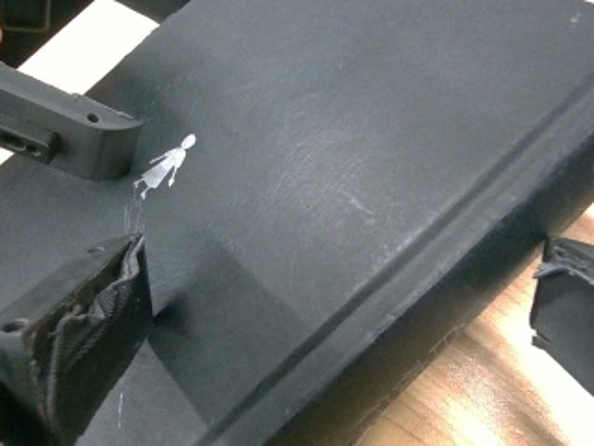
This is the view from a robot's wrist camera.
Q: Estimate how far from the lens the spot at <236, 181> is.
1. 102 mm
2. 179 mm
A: 1
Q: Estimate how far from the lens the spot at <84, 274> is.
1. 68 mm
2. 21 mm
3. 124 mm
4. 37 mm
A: 1
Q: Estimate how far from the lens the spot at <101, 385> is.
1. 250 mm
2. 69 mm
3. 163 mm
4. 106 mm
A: 2
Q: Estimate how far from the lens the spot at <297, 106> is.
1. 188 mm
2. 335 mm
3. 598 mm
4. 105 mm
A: 4
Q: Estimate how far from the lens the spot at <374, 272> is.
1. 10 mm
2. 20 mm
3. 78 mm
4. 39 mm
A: 3
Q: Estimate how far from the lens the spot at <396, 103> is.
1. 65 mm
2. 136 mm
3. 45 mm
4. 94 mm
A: 4
